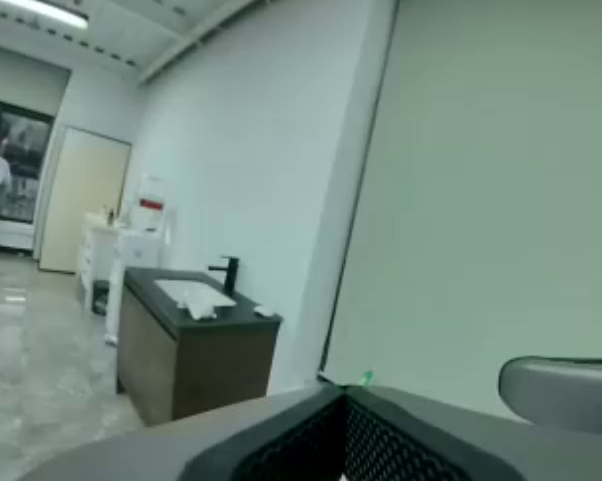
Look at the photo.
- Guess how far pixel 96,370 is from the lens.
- 1.604 meters, roughly.
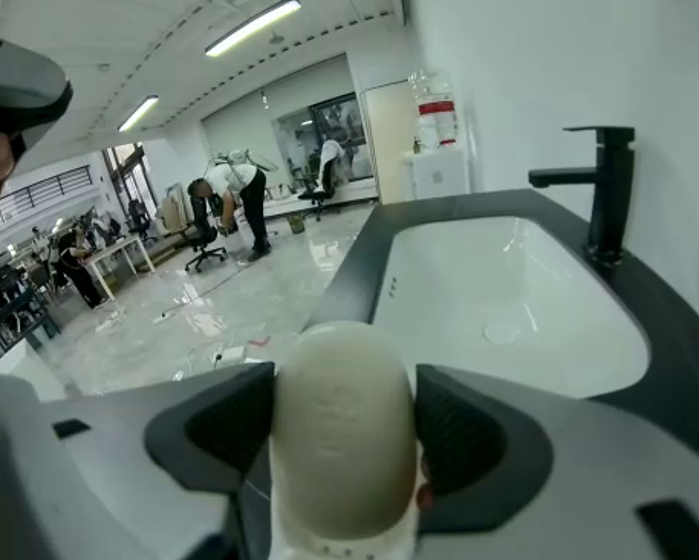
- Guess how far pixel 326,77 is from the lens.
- 2.795 meters, roughly.
